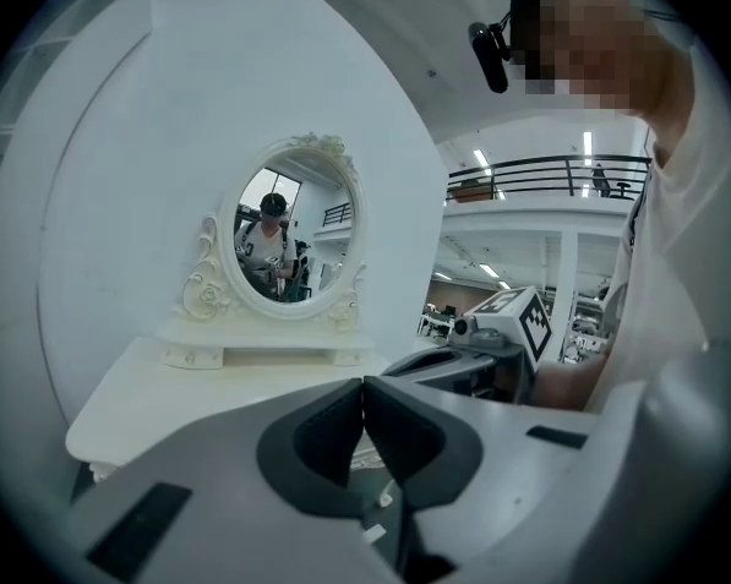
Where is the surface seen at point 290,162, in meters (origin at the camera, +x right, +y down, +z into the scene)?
(-0.266, -0.464, 0.547)

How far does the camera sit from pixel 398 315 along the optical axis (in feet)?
3.396

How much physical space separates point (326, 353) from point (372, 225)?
58.3 centimetres

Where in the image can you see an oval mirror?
(293,229)

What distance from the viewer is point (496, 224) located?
2340 millimetres

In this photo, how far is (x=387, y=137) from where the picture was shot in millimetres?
764

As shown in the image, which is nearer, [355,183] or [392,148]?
[355,183]

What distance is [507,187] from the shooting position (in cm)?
252.5

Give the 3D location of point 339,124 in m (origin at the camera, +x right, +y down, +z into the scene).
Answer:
(-0.105, -0.698, 0.600)

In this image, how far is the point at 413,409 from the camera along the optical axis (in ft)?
0.228

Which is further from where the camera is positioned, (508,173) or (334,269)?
(508,173)

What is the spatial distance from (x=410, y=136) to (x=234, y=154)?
946 millimetres

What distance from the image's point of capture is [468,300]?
15.318 ft

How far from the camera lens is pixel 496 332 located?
159 millimetres

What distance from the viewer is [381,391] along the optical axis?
88 mm

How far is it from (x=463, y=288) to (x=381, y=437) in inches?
213.75

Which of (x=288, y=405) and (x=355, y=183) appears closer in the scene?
(x=288, y=405)

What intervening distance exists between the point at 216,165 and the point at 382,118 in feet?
2.661
